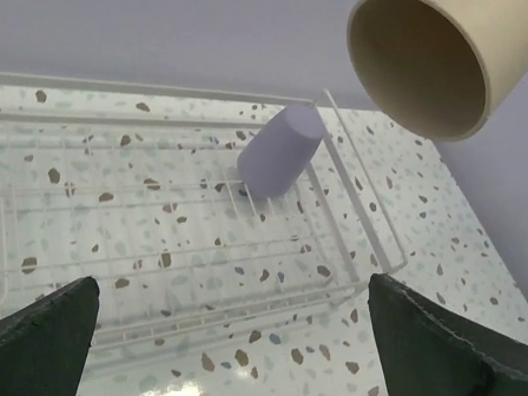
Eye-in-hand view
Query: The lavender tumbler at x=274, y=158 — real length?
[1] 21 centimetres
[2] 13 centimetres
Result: 2
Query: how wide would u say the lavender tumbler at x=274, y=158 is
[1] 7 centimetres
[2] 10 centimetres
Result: 1
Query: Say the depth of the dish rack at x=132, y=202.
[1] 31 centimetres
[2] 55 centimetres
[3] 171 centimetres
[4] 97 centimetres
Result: 2
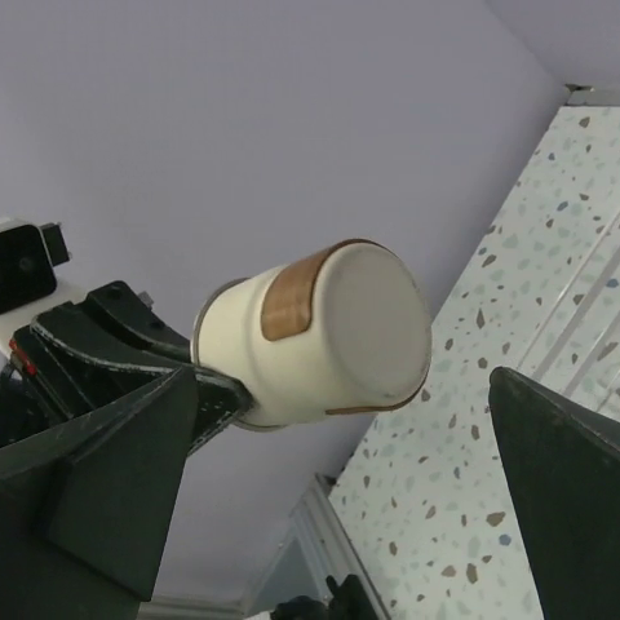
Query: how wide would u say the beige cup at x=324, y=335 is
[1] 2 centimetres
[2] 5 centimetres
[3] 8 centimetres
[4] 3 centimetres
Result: 3
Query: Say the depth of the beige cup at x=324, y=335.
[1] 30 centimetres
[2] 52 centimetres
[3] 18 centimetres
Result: 3
